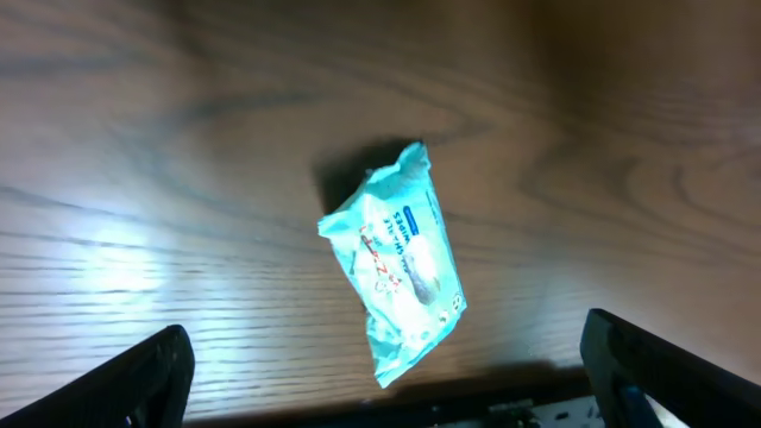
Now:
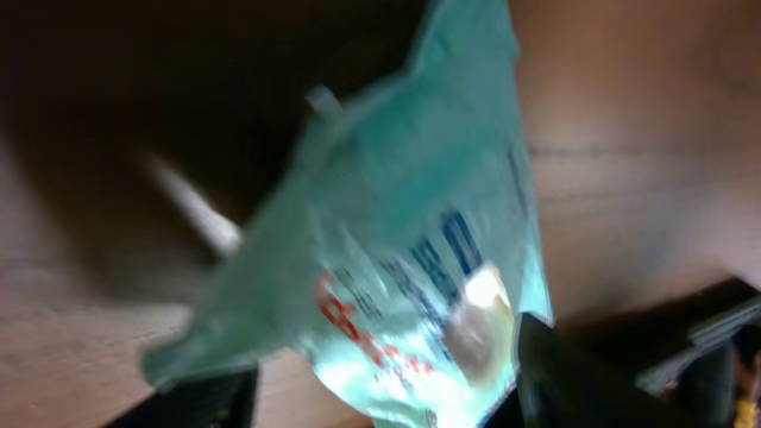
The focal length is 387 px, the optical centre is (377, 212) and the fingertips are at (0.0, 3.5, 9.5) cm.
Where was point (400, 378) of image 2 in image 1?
[386, 290]
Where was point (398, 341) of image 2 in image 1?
[387, 258]
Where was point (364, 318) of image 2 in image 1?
[375, 245]
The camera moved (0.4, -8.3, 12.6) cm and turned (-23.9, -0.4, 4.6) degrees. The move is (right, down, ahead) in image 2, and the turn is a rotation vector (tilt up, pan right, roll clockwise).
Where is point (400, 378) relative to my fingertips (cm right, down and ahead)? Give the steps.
Match in image 1: (386, 290)
Lens distortion: small
Without the rotation = (386, 290) rotated by (23.9, 0.4, -4.6) degrees = (388, 125)
Shift in y = 125 − 378 = -253 px
Pixels from centre = 125 − 212 = -87 px
Depth = (focal length × move down − pixels from centre × move ahead) / shift = (387 × (-8.3) − (-87) × 12.6) / (-253) = (-3212.1 − (-1096.2)) / (-253) = -2115.9 / (-253) = 8.4 cm
Right of the camera = (x − centre x) × depth / focal length = (400 − 377) × 8.4 / 387 = 0.5 cm
Down from the camera = (y − centre y) × depth / focal length = (378 − 212) × 8.4 / 387 = 3.6 cm
From the fingertips = (right, down, depth) − fingertips = (0.5, 3.6, 8.4) − (0.0, 3.5, 9.5) = (0.5, 0.1, -1.1) cm
Is that point where the fingertips would close? yes
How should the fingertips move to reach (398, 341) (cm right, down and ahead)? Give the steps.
Match in image 1: (387, 258)
Lens distortion: small
Without the rotation = (387, 258) rotated by (23.9, 0.4, -4.6) degrees = (387, 92)
Shift in y = 92 − 341 = -249 px
Pixels from centre = 92 − 212 = -120 px
Depth = (focal length × move down − pixels from centre × move ahead) / shift = (387 × (-8.3) − (-120) × 12.6) / (-249) = (-3212.1 − (-1512)) / (-249) = -1700.1 / (-249) = 6.8 cm
Right of the camera = (x − centre x) × depth / focal length = (398 − 377) × 6.8 / 387 = 0.4 cm
Down from the camera = (y − centre y) × depth / focal length = (341 − 212) × 6.8 / 387 = 2.3 cm
From the fingertips = (right, down, depth) − fingertips = (0.4, 2.3, 6.8) − (0.0, 3.5, 9.5) = (0.4, -1.2, -2.7) cm
Is that point where the fingertips would close? no
